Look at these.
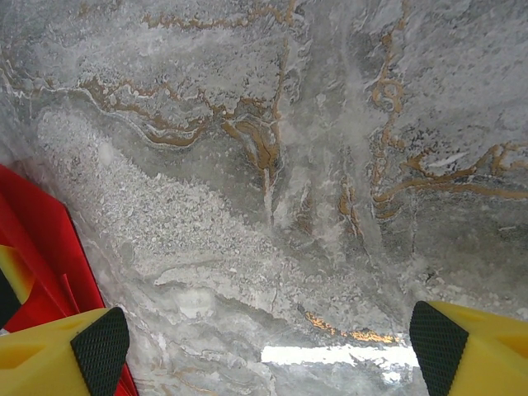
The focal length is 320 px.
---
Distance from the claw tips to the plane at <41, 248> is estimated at eighteen centimetres.
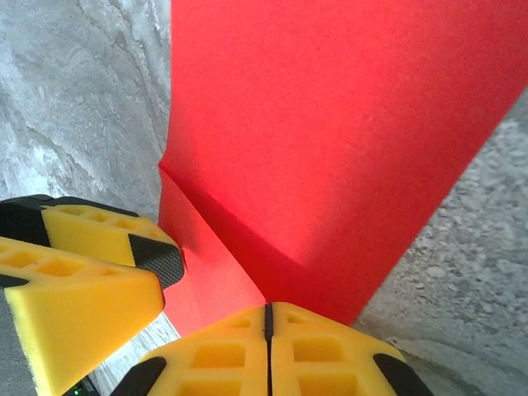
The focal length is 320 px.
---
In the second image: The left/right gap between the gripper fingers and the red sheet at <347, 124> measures two centimetres to the right.
